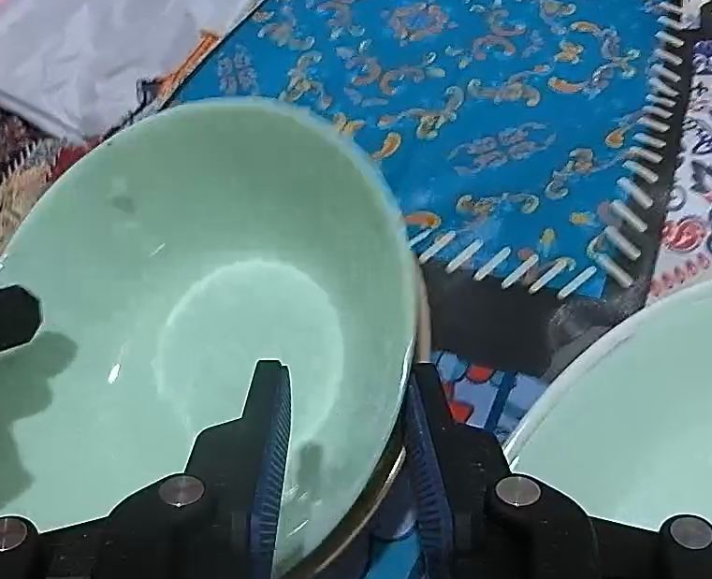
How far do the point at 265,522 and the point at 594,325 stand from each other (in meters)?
0.125

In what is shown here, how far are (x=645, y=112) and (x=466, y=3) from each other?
0.369 ft

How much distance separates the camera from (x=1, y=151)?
1.858 feet

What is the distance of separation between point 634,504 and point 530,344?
0.196 ft

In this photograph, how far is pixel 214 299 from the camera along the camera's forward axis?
0.574 ft

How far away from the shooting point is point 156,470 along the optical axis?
0.515 ft

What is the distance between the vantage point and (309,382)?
15.2cm

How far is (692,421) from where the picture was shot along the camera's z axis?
0.134 metres

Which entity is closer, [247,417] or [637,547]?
[637,547]

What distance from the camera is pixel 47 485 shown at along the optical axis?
146 mm

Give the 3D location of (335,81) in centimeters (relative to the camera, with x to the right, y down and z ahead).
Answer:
(-0.9, -9.4, 25.1)

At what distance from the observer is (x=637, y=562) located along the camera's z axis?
6.8 cm

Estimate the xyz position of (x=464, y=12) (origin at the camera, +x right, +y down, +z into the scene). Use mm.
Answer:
(55, -135, 258)

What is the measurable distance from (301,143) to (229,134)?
2.4 cm

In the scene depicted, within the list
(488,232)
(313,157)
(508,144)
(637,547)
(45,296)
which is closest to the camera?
(637,547)

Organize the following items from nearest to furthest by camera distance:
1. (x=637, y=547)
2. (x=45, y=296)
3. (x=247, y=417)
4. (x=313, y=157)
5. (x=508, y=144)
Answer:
1. (x=637, y=547)
2. (x=247, y=417)
3. (x=313, y=157)
4. (x=45, y=296)
5. (x=508, y=144)

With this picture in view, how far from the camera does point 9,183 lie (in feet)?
1.621

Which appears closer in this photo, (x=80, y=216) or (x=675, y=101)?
(x=80, y=216)

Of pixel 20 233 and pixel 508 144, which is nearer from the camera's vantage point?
pixel 20 233

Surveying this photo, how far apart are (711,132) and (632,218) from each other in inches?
2.22

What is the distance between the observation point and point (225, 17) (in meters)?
0.528

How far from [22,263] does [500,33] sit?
22.4cm

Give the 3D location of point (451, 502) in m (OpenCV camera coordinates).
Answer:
(0.014, 0.031, 0.079)
